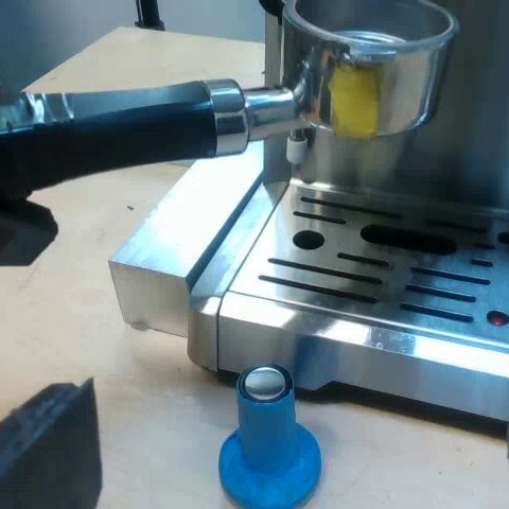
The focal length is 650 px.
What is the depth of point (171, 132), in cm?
21.0
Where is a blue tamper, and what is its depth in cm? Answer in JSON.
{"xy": [267, 440], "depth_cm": 29.1}
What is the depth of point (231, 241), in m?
0.390
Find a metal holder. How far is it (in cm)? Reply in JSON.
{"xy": [370, 63], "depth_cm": 20.5}
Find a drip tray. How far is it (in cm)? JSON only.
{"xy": [391, 276], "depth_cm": 35.5}
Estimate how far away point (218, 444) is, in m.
0.341
